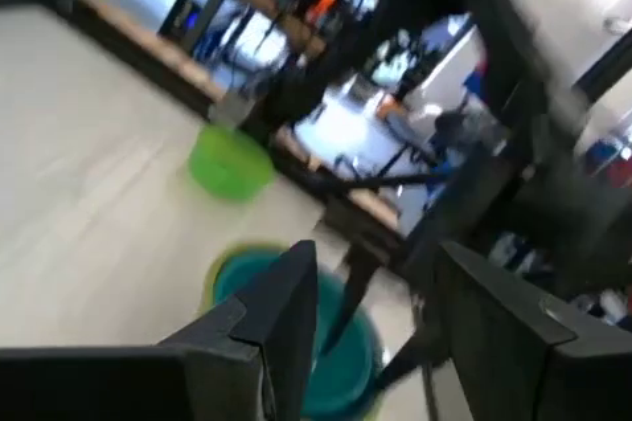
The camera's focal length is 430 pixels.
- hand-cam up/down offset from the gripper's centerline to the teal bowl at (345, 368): Down 20.5 cm.
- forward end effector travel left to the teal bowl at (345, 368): 18.2 cm.
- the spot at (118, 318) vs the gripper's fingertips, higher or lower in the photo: Lower.
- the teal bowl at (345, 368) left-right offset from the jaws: Left 0.3 cm.
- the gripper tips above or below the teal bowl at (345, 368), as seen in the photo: Above.
